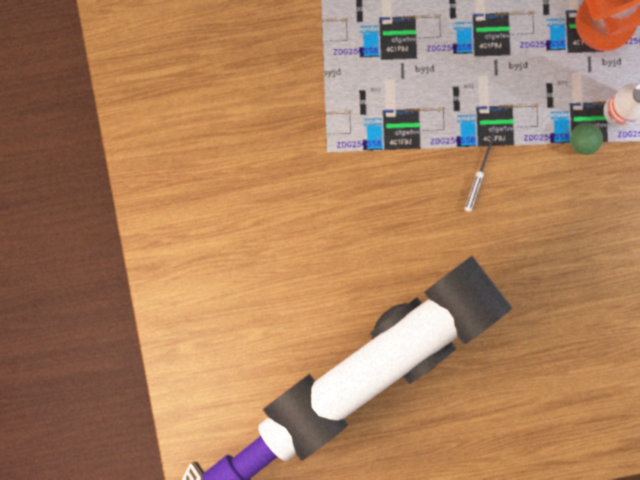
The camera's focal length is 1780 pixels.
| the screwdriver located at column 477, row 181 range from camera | 3.1 metres |
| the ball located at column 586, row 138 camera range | 3.1 metres |
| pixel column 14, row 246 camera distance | 3.9 metres |
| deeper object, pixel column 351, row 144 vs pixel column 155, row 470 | pixel column 155, row 470 |
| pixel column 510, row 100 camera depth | 3.2 metres |
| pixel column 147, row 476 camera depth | 3.9 metres |
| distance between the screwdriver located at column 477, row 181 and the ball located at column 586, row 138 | 0.2 metres |
